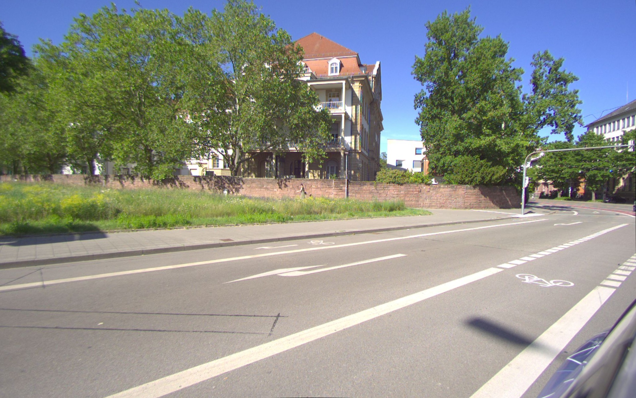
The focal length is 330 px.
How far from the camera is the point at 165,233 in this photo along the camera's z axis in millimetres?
10118

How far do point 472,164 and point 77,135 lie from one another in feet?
144

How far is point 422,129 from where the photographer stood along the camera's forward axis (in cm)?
4026

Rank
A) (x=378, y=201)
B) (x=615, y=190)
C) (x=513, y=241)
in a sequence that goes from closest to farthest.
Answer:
(x=513, y=241) < (x=378, y=201) < (x=615, y=190)

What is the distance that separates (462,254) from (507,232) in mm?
6871

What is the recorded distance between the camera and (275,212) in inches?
574

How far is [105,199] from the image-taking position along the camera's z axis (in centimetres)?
1223

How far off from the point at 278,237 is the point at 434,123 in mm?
34555

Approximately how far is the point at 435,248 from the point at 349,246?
8.04 ft

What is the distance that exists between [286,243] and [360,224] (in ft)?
18.4

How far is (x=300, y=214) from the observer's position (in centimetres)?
1580

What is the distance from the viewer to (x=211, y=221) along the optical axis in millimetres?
12324

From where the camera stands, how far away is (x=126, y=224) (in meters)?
10.6

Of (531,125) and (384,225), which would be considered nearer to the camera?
(384,225)

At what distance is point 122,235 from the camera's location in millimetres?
9447

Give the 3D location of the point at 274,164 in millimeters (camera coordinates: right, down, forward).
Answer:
(-5024, -3815, 42059)

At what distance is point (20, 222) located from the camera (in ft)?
29.6

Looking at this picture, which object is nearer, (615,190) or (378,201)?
(378,201)

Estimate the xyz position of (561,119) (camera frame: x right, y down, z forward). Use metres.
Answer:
(22.62, -6.65, 29.97)

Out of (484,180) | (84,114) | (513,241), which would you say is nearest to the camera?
(513,241)

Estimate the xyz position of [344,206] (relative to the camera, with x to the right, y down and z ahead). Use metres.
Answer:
(1.83, 0.62, 19.33)

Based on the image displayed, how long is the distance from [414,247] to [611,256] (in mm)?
4836

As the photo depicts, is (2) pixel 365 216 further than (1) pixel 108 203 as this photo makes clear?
Yes
